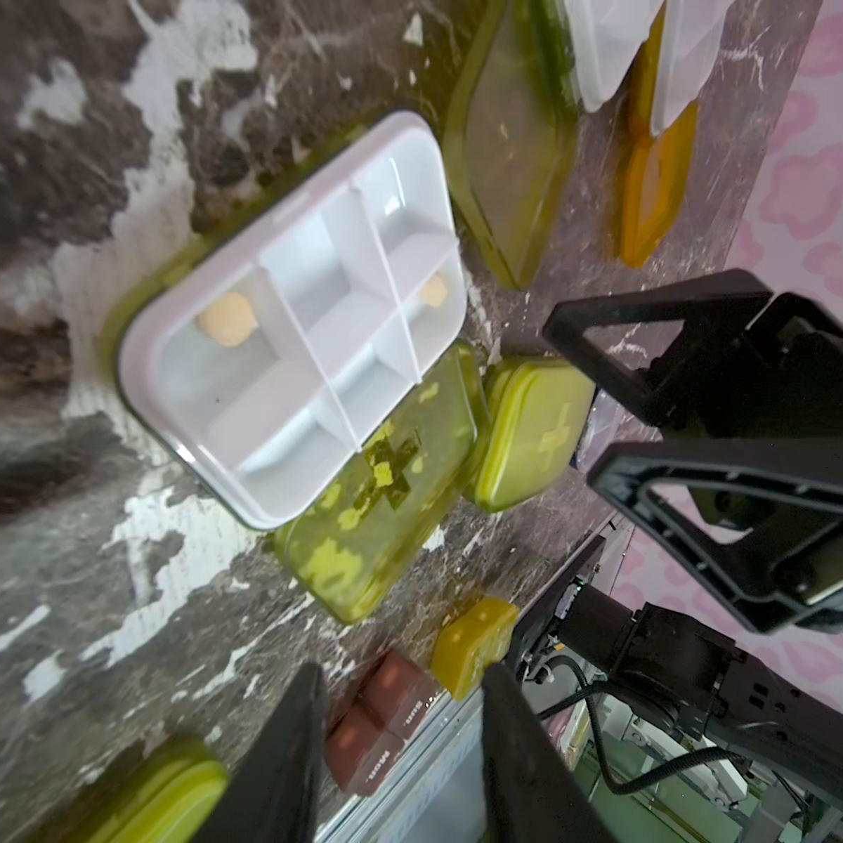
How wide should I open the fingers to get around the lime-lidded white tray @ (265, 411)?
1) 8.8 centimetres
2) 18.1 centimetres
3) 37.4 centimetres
1)

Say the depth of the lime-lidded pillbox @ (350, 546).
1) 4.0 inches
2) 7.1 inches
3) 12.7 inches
2)

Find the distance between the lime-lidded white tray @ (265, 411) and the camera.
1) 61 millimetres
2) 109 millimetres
2)

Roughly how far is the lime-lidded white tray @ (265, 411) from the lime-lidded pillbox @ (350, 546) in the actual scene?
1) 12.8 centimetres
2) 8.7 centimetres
2)

